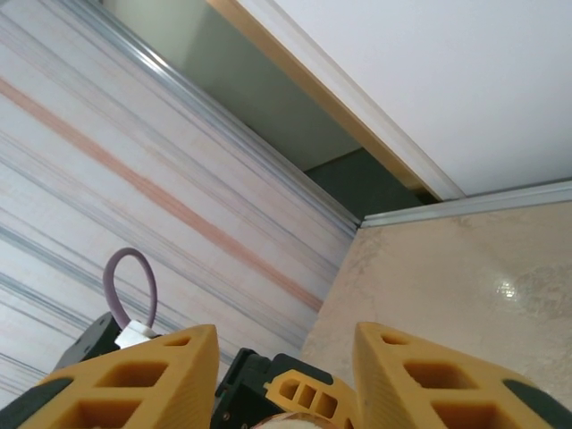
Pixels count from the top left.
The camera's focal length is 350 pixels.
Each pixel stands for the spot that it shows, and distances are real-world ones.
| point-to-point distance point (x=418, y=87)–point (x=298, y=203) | 17.3in |
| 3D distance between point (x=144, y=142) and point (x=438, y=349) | 32.3in |
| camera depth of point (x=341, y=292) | 33.5in |
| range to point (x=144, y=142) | 31.2in |
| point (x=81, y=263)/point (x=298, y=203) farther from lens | point (x=298, y=203) |
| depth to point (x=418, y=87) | 24.5in |
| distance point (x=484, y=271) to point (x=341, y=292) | 13.8in |
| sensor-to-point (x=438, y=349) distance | 3.0in |
